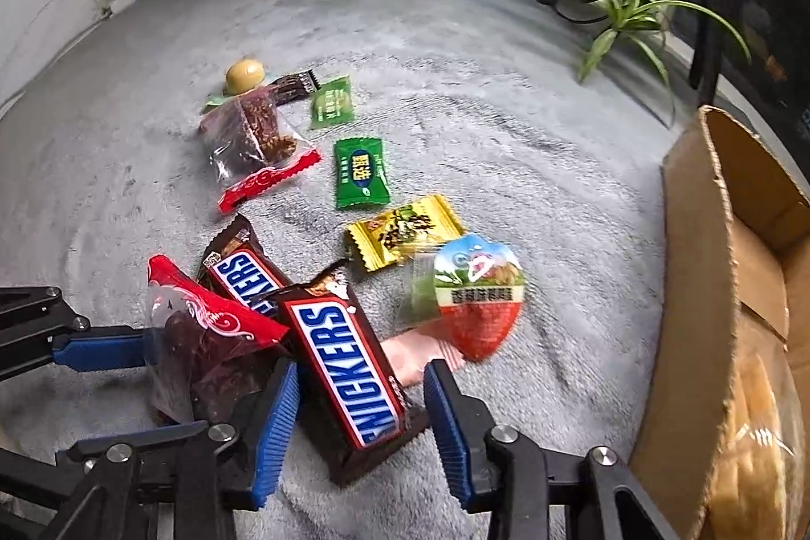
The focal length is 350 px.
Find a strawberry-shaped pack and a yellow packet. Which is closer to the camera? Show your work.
Strawberry-shaped pack: at (476, 299), depth: about 12.8 cm
Yellow packet: at (402, 231), depth: about 15.2 cm
Compare the depths: 12.8 < 15.2
Closer to the camera: strawberry-shaped pack
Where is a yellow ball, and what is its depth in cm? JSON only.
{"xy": [243, 73], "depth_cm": 20.1}
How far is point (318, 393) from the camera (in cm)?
11.5
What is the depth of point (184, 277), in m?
0.115
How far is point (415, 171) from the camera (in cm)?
17.3
